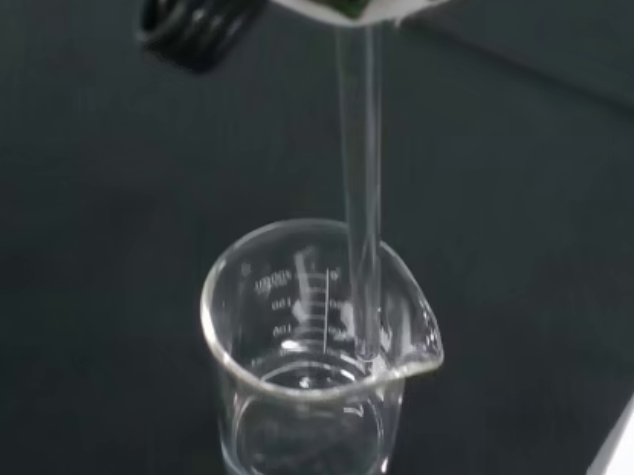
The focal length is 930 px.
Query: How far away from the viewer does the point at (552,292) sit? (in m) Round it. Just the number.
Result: 0.41
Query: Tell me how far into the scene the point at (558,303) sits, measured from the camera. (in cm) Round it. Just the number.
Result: 41
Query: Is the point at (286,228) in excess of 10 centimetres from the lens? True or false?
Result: true
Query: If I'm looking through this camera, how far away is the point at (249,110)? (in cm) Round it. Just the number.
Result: 48
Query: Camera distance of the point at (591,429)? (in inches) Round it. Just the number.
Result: 15
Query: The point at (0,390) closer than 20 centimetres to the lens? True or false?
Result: false
